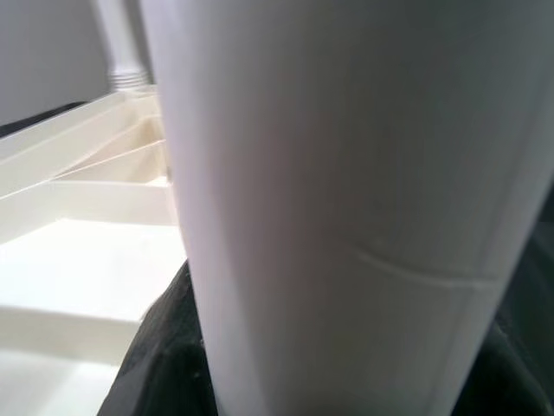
Can you tell how far point <486, 60> is from the camera? Report lengths in millimetres. Roughly is fine. Tell me briefly. -> From the lens, point <486, 60> is about 41 mm away.
Give me the range from the camera to point <481, 60>. Report lengths in millimetres. Roughly is fine. Tell me briefly. -> The z-distance from the camera to point <481, 60> is 41 mm.
What is the distance between the camera and point <151, 343>? Report lengths in millimetres. Roughly is fine. Tell me briefly. -> The distance between the lens and point <151, 343> is 61 mm.
Is point <270, 194> less than 23 mm out from the lens? Write 1 for yes and 0 for no. -> 0
Please give distance of point <151, 343> from point <212, 163>. Report lengths in millimetres. Roughly is fine. Tell me briefly. -> Between point <151, 343> and point <212, 163>, the distance is 34 mm.
What depth would a depth sensor at the camera report for point <479, 235>? Report lengths in millimetres. Roughly is fine. Tell me briefly. -> The depth of point <479, 235> is 53 mm.
